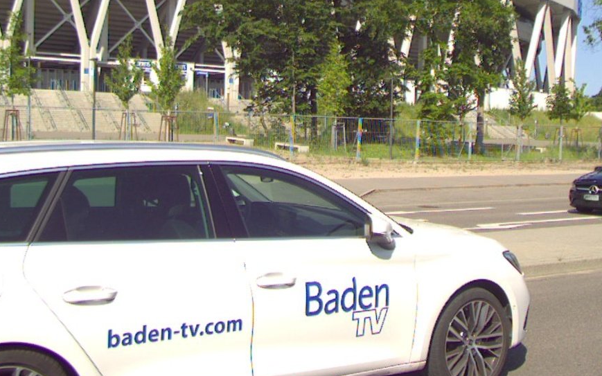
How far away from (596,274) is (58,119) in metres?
51.3

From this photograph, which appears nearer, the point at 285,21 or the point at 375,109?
the point at 285,21

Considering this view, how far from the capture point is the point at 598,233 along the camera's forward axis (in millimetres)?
10212

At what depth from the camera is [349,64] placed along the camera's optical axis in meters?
44.9

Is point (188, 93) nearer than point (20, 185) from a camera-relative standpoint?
No

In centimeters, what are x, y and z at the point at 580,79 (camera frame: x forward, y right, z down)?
(6085, 2437, -926)

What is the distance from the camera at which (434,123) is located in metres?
37.4

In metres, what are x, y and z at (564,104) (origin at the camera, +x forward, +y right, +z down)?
(55.30, 20.91, -6.43)

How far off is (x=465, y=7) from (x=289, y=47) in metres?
11.9

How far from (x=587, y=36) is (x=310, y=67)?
1522 cm

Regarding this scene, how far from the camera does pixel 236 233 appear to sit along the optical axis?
339cm

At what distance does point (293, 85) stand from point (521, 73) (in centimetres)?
1529

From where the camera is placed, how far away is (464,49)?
124ft

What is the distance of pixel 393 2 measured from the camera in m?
36.5

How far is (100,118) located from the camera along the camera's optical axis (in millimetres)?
55561

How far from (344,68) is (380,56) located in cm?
696

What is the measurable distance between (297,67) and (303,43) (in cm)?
307

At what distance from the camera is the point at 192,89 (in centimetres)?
6726

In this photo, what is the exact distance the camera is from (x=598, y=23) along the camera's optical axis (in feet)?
127

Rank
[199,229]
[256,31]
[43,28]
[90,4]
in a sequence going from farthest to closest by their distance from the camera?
[90,4], [43,28], [256,31], [199,229]

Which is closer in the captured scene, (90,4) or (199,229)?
(199,229)

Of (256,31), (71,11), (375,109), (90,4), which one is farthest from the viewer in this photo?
(90,4)

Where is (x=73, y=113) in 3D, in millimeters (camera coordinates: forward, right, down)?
(54868, -18818, -5950)
